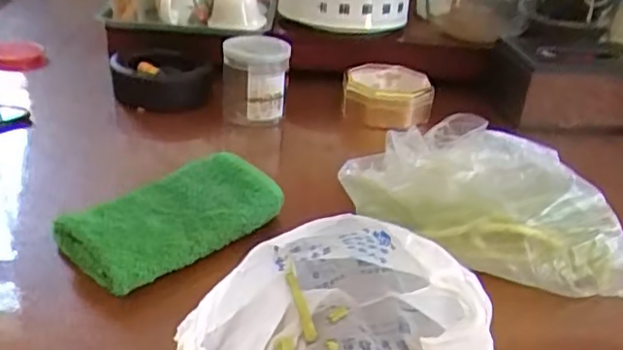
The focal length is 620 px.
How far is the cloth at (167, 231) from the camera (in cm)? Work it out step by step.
Edges: (72, 263), (273, 181)
Actual size ≈ 20.0 cm
Size in the image = √((273 − 72)² + (263 − 181)²) = 217 px
Distance = focal length × actual size / size in the image = 620 × 20.0 / 217 = 57.1 cm
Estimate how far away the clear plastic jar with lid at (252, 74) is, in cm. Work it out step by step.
Edges: (256, 35), (256, 125)
Actual size ≈ 12.2 cm
Size in the image = 125 − 35 = 90 px
Distance = focal length × actual size / size in the image = 620 × 12.2 / 90 = 84.0 cm
